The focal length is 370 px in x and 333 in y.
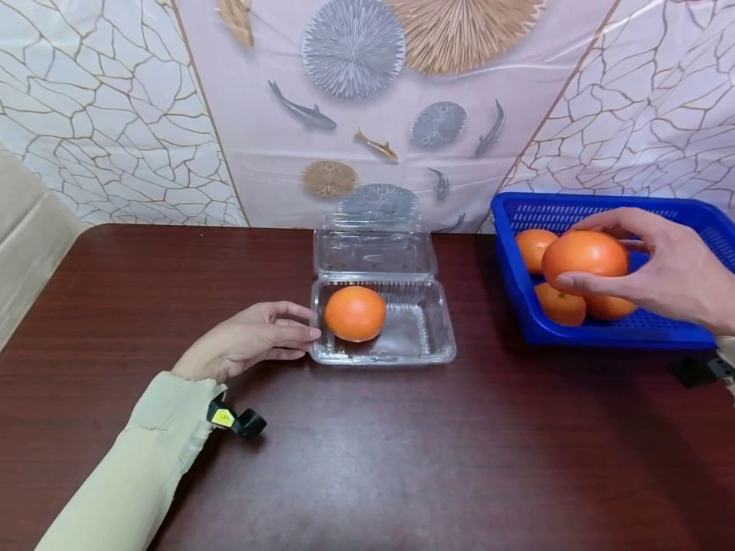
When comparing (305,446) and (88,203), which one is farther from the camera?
(88,203)

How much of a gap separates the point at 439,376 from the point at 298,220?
0.343 metres

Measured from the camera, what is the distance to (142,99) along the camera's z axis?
1.317 ft

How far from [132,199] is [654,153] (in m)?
0.743

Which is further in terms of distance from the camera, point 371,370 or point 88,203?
point 88,203

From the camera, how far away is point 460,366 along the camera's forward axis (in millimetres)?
489

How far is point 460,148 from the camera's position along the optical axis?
471 mm

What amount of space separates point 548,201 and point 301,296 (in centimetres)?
40.4

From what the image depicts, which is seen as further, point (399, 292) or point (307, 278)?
point (307, 278)

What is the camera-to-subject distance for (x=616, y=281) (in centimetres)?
34.4

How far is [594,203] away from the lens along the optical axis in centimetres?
58.3

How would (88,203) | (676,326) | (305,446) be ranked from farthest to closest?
(88,203)
(676,326)
(305,446)

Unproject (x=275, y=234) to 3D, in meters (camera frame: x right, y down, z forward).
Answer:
(-0.160, -0.080, 0.636)

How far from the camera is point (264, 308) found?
1.404 feet

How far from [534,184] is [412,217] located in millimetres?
186

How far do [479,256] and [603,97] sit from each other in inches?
11.10

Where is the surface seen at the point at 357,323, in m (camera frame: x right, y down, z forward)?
(-0.013, 0.066, 0.457)

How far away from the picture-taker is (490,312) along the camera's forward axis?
1.787 ft

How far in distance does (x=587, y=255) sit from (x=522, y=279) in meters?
0.095

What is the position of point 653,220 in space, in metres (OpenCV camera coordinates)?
(0.256, -0.055, 0.341)

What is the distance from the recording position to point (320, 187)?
1.739 feet

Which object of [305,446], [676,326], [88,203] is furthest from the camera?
[88,203]

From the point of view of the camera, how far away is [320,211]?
1.888ft
